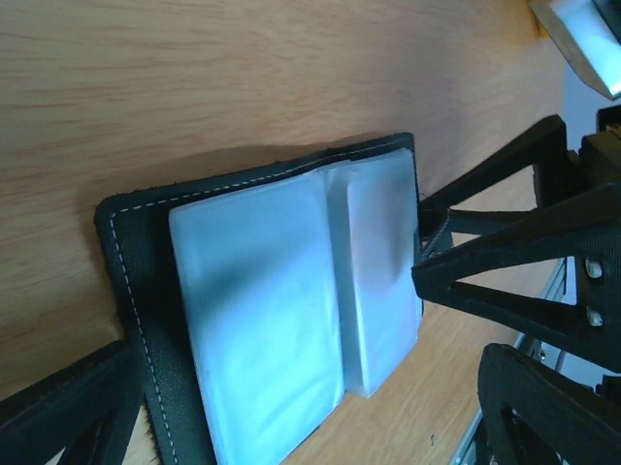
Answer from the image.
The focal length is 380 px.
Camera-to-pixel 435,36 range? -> About 8.4 inches.
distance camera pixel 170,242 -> About 3.9 inches.
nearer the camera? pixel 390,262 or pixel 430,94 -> Pixel 390,262.
